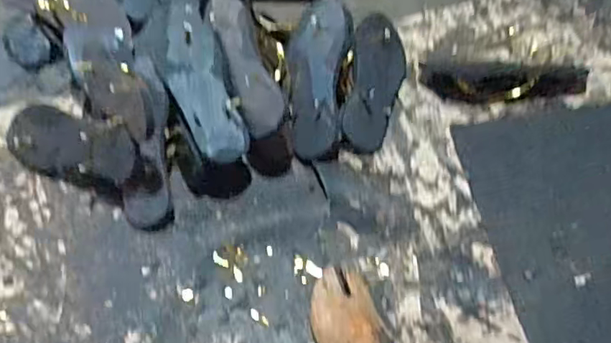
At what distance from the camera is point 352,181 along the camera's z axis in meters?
0.775

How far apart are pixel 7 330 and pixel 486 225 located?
0.625 meters

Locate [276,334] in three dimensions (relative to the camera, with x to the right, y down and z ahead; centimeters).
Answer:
(-3.5, 19.9, 66.2)

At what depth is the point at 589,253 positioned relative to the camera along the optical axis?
71.8cm

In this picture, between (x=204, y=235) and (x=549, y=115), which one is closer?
(x=204, y=235)

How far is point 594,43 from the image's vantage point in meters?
0.929

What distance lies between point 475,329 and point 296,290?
22.1cm

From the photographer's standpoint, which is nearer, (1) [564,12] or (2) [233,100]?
(2) [233,100]

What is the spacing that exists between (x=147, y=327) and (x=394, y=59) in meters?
0.544

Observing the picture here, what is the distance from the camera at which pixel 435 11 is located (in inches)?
38.62

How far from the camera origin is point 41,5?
2.857ft

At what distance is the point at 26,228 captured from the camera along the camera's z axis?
2.390 feet

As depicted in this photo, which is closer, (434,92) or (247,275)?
(247,275)

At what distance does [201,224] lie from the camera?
0.728 m

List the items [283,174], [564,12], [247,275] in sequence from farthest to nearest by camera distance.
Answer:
[564,12], [283,174], [247,275]

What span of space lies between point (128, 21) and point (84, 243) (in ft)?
1.252

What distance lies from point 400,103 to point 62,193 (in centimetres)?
51.2

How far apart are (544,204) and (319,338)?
14.11 inches

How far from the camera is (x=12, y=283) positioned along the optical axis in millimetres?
685

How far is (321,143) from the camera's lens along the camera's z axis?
2.548ft

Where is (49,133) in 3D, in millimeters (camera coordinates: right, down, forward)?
(-364, -55, 769)

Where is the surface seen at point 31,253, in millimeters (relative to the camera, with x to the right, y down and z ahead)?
(-365, 109, 708)

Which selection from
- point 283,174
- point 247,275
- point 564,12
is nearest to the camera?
point 247,275
